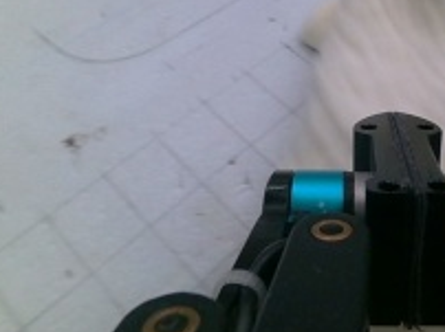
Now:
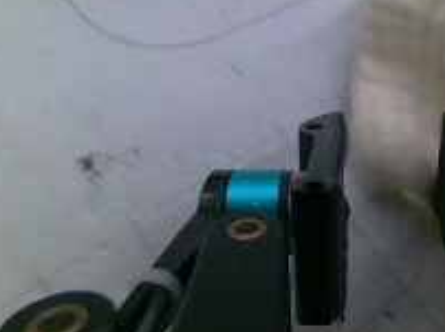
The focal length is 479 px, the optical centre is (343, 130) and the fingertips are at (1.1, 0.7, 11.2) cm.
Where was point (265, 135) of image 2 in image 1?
[194, 106]
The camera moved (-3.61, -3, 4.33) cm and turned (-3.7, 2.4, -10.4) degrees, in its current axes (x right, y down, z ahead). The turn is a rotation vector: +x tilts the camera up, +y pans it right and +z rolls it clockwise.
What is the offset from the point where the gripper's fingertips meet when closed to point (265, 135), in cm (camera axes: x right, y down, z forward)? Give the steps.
In image 1: (194, 106)
Lens distortion: small
Corrected for the turn = (194, 106) rotated by (3.7, -2.4, 10.4) degrees = (180, 45)
Parallax in y = 45 − 135 = -90 px
Pixels from centre = 45 − 130 = -85 px
Depth = (focal length × move down − pixels from centre × move ahead) ÷ parallax = (479 × (-3) − (-85) × 4.33) ÷ (-90) = (-1437 − (-368.05)) ÷ (-90) = -1068.95 ÷ (-90) = 11.9 cm
Right of the camera = (x − centre x) × depth ÷ focal length = (265 − 343) × 11.9 ÷ 479 = -1.9 cm
Down from the camera = (y − centre y) × depth ÷ focal length = (135 − 130) × 11.9 ÷ 479 = 0.1 cm
From the fingertips = (right, down, depth) − fingertips = (-1.9, 0.1, 11.9) − (1.1, 0.7, 11.2) = (-3.0, -0.6, 0.7) cm
Between the fingers? maybe
